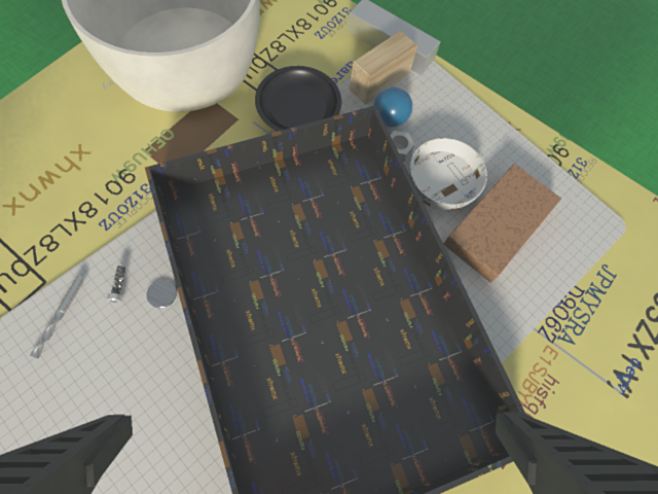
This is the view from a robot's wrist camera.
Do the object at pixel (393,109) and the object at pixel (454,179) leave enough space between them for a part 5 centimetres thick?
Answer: nope
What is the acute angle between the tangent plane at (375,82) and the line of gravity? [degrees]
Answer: around 0 degrees
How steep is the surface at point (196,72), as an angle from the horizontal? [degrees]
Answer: around 86 degrees
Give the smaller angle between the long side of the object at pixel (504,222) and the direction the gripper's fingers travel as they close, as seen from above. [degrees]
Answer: around 47 degrees
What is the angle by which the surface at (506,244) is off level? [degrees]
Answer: around 0 degrees
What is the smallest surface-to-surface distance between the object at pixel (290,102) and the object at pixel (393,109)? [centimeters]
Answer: around 3 centimetres
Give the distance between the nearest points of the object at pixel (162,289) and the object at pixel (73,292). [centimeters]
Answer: around 5 centimetres
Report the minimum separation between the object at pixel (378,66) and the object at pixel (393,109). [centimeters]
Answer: around 1 centimetre
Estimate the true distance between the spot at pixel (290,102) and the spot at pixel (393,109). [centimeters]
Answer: around 11 centimetres
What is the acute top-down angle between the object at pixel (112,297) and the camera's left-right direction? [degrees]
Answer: around 87 degrees
